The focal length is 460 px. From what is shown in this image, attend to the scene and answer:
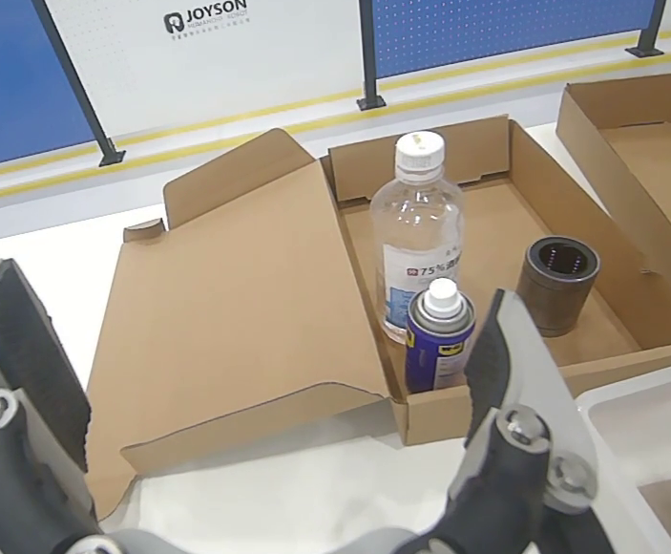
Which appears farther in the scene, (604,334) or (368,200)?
(368,200)

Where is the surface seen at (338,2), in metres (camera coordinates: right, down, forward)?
(0.020, -1.296, 2.129)

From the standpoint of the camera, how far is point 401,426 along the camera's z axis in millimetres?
338

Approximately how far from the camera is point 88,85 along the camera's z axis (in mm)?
2130

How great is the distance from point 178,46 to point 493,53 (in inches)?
63.40

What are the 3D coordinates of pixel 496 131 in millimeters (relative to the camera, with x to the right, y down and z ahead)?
(178, -162, 534)

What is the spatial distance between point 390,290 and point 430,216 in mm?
72

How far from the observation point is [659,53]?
2443 millimetres

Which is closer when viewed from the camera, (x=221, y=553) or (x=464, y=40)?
(x=221, y=553)

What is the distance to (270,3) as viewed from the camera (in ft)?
6.79

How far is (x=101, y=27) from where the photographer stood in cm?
196.9

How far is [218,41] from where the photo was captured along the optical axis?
213.2cm

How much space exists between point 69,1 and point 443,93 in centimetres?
186.1

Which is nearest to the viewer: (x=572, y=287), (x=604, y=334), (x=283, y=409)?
(x=283, y=409)

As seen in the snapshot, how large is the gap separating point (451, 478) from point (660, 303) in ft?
0.67

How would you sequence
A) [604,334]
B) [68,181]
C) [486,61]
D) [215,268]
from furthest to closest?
[486,61]
[68,181]
[215,268]
[604,334]

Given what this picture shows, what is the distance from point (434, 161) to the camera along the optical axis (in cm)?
30.1

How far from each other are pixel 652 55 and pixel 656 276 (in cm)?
271.1

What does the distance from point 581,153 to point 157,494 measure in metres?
0.55

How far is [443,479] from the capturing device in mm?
339

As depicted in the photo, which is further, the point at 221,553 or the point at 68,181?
the point at 68,181

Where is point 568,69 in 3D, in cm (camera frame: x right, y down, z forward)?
(116.8, -104.7, 243.3)

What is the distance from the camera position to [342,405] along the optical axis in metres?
0.31
